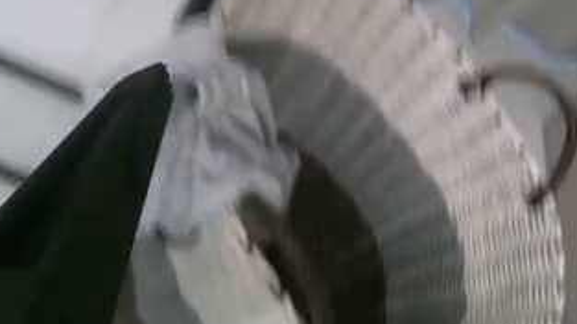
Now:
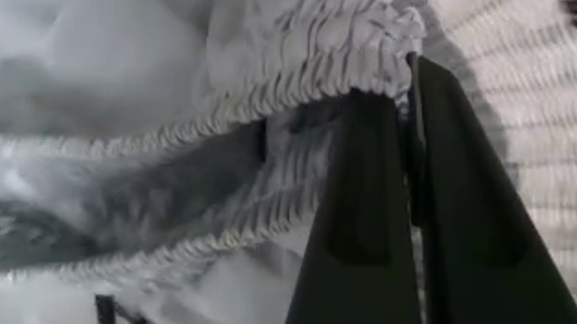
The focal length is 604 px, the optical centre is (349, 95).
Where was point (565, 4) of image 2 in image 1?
[457, 85]
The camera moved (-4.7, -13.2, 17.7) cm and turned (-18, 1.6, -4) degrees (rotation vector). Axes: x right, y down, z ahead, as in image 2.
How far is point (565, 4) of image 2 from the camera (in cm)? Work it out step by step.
Same point in image 1: (457, 85)
Lens distortion: small
With the camera's turn undone = (457, 85) rotated by (18, -1.6, 4) degrees = (452, -104)
Parallax in x = 452 − 565 = -113 px
Pixels from centre = 452 − 349 = 103 px
Depth = (focal length × move right − pixels from centre × move ahead) ÷ parallax = (604 × (-4.7) − 103 × 17.7) ÷ (-113) = (-2838.8 − 1823.1) ÷ (-113) = -4661.9 ÷ (-113) = 41.3 cm
